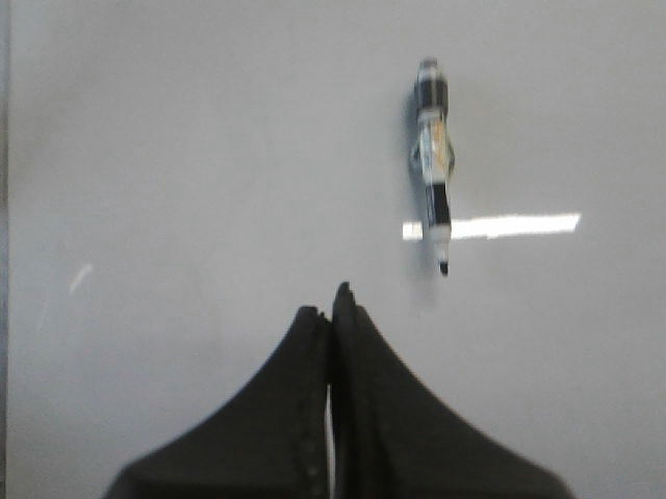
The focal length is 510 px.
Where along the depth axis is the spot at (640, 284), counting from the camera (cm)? 34.3 cm
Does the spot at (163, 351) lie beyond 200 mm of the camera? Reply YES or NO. YES
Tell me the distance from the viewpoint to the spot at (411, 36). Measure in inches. 14.6 in
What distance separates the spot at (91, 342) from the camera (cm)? 36.7 cm
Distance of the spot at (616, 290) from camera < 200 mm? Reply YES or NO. NO
